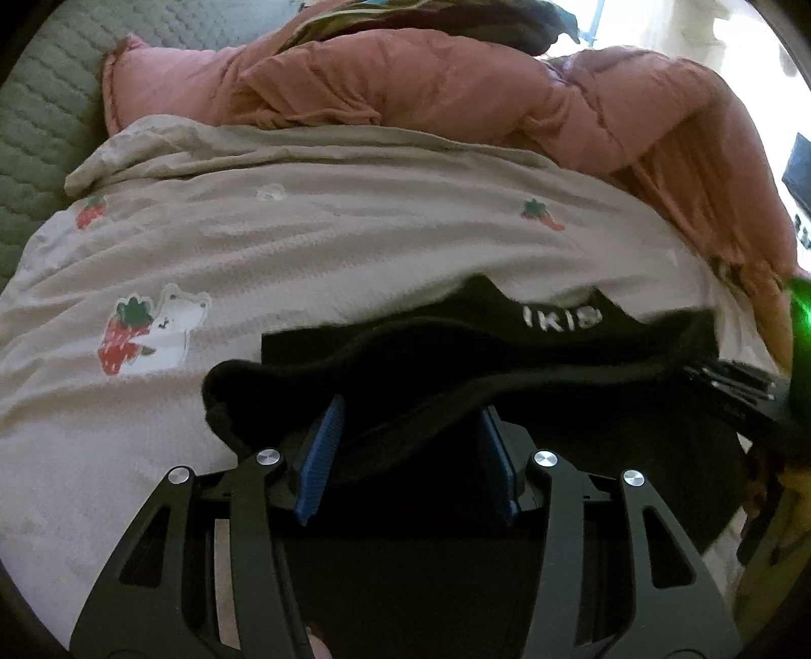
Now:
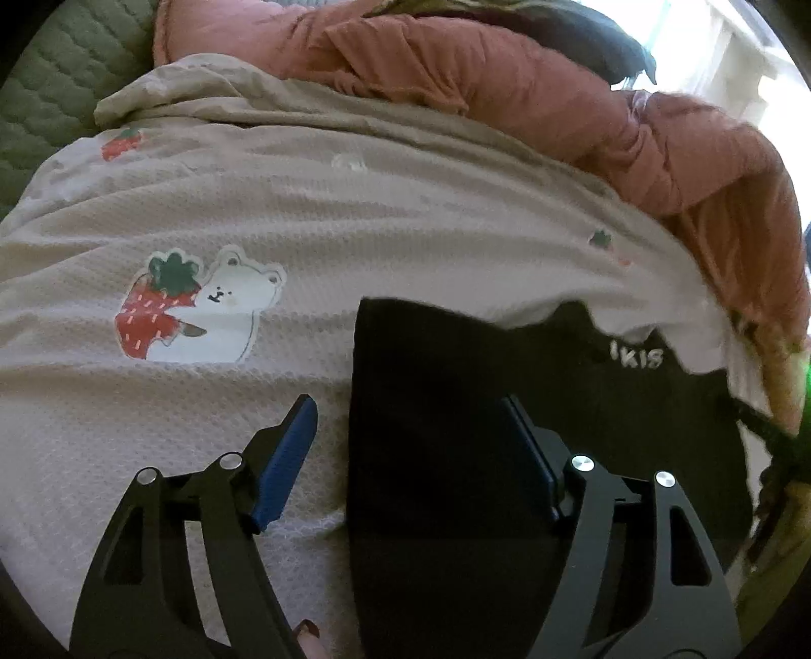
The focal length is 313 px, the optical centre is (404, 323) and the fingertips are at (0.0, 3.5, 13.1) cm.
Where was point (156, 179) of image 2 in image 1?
[118, 239]
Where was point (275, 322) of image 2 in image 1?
[200, 336]
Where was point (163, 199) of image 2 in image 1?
[123, 255]
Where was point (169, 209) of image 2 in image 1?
[128, 262]
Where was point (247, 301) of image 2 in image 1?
[183, 324]
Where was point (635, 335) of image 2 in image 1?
[568, 298]
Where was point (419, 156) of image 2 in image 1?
[338, 171]
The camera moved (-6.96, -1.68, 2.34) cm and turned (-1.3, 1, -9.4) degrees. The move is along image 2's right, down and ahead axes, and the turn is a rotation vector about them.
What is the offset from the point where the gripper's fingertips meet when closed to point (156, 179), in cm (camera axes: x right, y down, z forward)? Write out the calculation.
In image 1: (118, 239)
Lens distortion: too large to triangulate
Depth by eye: about 16.8 cm
Right of the camera: about -19.6 cm
Down from the camera: about -11.3 cm
From the fingertips = (right, down, depth) - fingertips = (-19.6, -11.3, 16.8) - (0.0, 3.5, 13.1) = (-19.6, -14.8, 3.7) cm
Between the fingers? no
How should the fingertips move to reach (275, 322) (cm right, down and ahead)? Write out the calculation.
In image 1: (200, 336)
Lens distortion: too large to triangulate
Depth by eye: about 14.7 cm
Right of the camera: about -6.4 cm
Down from the camera: about -0.1 cm
From the fingertips = (right, down, depth) - fingertips = (-6.4, -0.1, 14.7) - (0.0, 3.5, 13.1) = (-6.4, -3.6, 1.6) cm
Between the fingers? no
